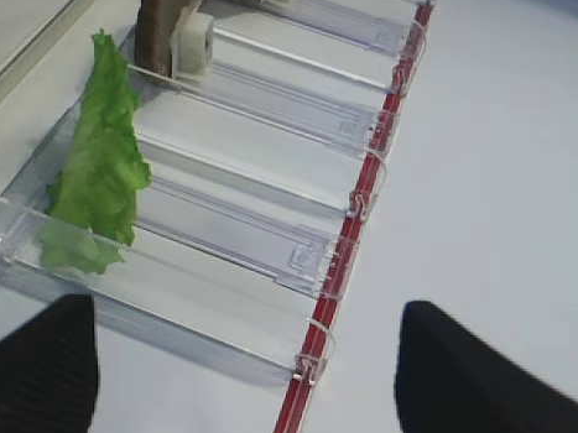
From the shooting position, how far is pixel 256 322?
311 millimetres

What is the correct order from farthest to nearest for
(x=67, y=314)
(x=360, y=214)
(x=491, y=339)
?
(x=360, y=214) > (x=491, y=339) > (x=67, y=314)

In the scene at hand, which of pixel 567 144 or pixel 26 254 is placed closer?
pixel 26 254

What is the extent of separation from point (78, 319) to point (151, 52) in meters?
0.262

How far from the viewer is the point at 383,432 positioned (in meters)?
0.290

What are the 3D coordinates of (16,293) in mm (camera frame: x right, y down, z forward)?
(-136, 39, 298)

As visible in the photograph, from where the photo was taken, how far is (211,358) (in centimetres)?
29.6

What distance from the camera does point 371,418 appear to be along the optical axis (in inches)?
11.52

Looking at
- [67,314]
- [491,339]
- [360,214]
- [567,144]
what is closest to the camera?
[67,314]

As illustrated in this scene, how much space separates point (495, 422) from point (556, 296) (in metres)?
0.293

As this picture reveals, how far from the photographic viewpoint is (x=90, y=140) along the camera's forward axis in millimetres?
272

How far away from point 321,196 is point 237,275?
7.6 centimetres

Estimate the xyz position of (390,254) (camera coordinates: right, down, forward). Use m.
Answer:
(0.058, 0.021, 0.349)

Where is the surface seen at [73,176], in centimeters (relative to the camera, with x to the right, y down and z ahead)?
(-10.3, -1.9, 28.3)

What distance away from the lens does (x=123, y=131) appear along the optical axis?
0.255m

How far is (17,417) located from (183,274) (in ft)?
0.790

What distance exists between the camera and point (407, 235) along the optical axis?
358 mm

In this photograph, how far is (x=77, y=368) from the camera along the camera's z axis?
0.105 m

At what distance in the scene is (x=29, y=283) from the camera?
0.990 ft

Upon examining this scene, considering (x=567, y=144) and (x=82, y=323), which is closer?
(x=82, y=323)

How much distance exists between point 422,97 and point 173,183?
19.1 cm

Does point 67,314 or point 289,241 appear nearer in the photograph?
point 67,314

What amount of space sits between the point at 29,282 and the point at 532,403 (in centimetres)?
27.4
